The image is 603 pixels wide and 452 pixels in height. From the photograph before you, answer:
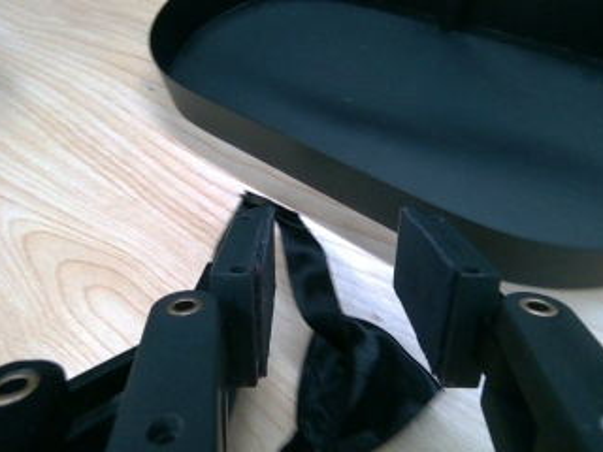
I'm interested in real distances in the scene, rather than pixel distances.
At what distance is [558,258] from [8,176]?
0.261 metres

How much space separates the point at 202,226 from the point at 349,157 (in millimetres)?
77

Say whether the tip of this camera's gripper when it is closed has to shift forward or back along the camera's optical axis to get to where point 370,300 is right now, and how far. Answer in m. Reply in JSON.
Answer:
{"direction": "forward", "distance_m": 0.045}

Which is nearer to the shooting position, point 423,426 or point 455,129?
point 423,426

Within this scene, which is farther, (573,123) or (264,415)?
(573,123)

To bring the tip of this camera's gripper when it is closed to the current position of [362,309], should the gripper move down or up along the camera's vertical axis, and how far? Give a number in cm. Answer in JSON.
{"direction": "down", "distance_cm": 2.5}

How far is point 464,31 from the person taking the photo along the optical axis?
0.788 ft

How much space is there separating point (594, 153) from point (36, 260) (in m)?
0.256

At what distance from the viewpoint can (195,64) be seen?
0.257 m

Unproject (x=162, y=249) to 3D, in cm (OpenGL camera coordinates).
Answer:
(-6.1, -1.0, -18.2)

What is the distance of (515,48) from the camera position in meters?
0.228

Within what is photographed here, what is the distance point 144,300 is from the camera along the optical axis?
0.168 m

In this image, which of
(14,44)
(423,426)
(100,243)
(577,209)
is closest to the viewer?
(423,426)

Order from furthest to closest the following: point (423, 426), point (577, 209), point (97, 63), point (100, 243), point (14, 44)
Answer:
1. point (14, 44)
2. point (97, 63)
3. point (100, 243)
4. point (577, 209)
5. point (423, 426)

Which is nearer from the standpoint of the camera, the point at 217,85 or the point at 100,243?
the point at 100,243

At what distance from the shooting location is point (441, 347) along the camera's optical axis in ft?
0.252

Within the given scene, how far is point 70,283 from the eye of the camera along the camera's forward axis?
17.7cm

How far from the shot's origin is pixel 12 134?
0.794ft

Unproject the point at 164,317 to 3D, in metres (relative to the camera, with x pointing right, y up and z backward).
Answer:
(-0.022, -0.015, -0.066)

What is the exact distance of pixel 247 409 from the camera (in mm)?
140

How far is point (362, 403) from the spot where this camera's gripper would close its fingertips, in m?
0.051

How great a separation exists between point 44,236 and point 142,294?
6.5 cm

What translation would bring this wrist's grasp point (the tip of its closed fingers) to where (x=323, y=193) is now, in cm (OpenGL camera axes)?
(0.1, 2.2, -7.6)

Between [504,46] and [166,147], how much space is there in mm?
196

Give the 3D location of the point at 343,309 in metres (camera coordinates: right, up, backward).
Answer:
(0.016, -0.032, -0.157)

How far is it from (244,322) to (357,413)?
0.231 ft

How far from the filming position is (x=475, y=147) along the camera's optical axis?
0.191 m
